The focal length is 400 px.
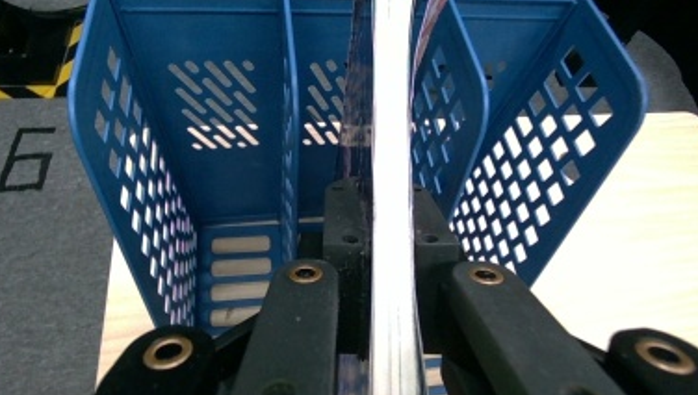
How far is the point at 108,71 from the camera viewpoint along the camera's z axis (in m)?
0.180

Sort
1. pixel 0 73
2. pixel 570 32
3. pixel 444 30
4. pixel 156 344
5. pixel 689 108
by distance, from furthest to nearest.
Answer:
pixel 689 108
pixel 0 73
pixel 570 32
pixel 444 30
pixel 156 344

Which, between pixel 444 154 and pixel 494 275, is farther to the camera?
pixel 444 154

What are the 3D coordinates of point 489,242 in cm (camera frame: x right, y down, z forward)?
(11.7, 3.7, 34.0)

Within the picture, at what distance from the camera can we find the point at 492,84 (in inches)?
11.13

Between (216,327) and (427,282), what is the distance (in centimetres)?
33.4

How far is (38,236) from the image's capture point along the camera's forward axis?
0.972 metres

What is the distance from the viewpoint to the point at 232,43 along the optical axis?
0.222 metres

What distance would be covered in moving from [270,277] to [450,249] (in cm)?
33.5

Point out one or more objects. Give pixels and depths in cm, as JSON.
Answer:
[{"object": "grey floor", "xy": [2, 249], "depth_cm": 94.5}, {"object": "blue rack", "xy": [142, 201], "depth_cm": 22.1}]

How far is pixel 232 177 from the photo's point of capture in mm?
342

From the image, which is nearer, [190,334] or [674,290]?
[190,334]

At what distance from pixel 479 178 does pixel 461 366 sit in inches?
11.35

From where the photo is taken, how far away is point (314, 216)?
0.433 metres

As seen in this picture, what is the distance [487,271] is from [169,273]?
24.9cm

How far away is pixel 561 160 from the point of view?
0.252m

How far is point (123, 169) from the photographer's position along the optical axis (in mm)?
195

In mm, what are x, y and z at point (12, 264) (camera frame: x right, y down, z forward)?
(-802, 159, 934)
